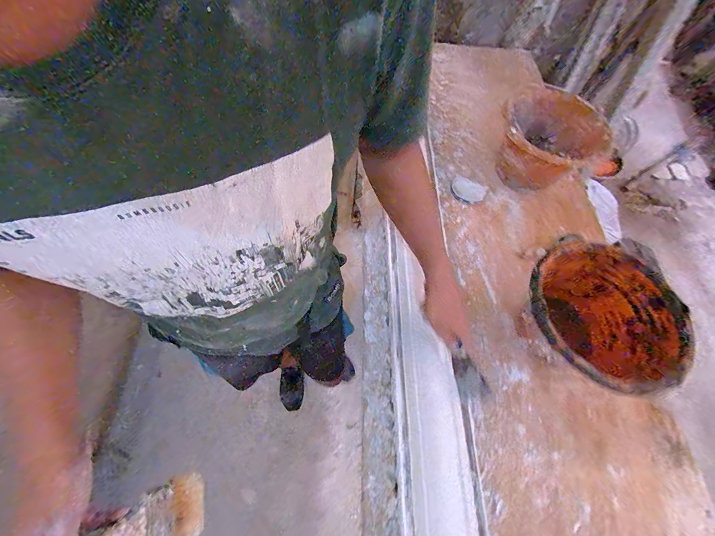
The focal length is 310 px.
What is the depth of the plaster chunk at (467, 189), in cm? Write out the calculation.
Edges: (451, 183), (484, 197)
Physical size ~ 9.6 cm
Size in pixels = sqrt((484 - 451)**2 + (197 - 183)**2) = 36 px
Depth = focal length * physical size / size in pixels = 310 * 9.6 / 36 = 82.7 cm
